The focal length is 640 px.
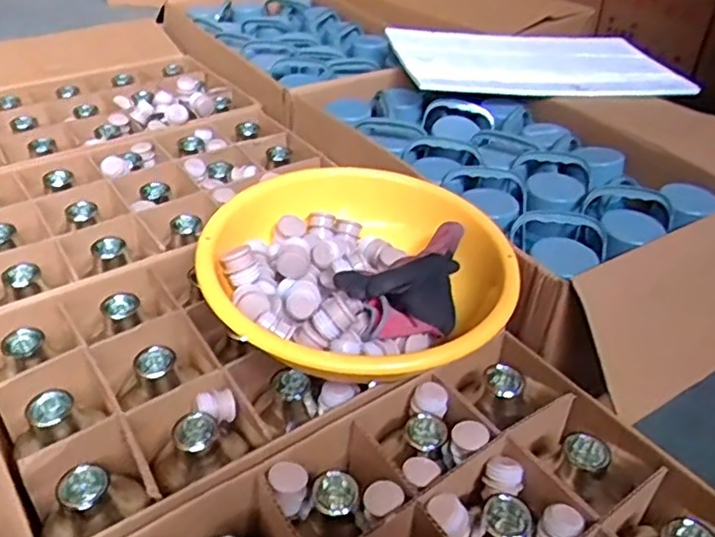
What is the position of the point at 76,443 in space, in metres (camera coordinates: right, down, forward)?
(-0.286, 0.178, 0.653)

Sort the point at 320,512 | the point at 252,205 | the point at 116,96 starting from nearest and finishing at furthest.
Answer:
the point at 320,512 → the point at 252,205 → the point at 116,96

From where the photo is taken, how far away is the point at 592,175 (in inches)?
41.65

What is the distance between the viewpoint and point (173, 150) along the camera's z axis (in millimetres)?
1143

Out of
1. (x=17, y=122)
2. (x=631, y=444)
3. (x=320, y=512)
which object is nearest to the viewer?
(x=320, y=512)

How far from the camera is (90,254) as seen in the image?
0.909 metres

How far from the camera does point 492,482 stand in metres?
0.651

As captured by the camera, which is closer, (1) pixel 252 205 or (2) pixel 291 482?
(2) pixel 291 482

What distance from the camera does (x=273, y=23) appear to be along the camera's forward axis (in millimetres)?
1558

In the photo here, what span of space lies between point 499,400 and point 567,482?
0.114 meters

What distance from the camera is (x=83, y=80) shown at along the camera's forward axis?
1.372 m

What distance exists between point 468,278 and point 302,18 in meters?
1.102

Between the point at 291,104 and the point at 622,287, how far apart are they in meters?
0.675

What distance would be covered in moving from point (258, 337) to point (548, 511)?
0.324 m

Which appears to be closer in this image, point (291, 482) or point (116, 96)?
point (291, 482)

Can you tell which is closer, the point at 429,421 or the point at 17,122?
the point at 429,421

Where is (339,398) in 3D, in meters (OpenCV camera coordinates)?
(-0.020, 0.146, 0.723)

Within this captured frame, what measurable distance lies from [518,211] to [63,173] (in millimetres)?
729

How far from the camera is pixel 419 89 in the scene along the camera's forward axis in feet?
3.937

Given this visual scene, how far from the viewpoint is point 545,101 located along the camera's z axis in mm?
1267

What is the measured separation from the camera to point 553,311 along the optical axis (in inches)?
31.46

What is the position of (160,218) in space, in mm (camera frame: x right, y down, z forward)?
(-308, -78, 1002)

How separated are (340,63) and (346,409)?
2.644 ft
